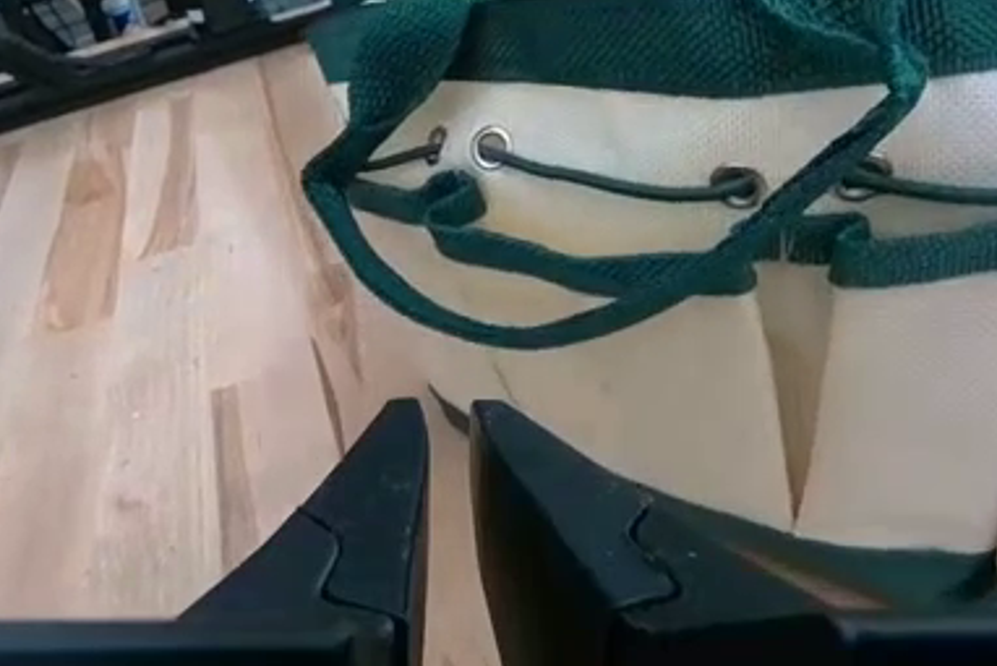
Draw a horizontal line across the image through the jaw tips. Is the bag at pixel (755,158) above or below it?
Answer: The bag at pixel (755,158) appears above the jaw tips in the image.
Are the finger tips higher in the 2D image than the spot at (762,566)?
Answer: Yes.
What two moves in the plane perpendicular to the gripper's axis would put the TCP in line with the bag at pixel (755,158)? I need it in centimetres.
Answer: Shift 5.1 centimetres to the right and 2.8 centimetres up.
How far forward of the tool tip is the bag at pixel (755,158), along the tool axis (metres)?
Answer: 0.043 metres forward.
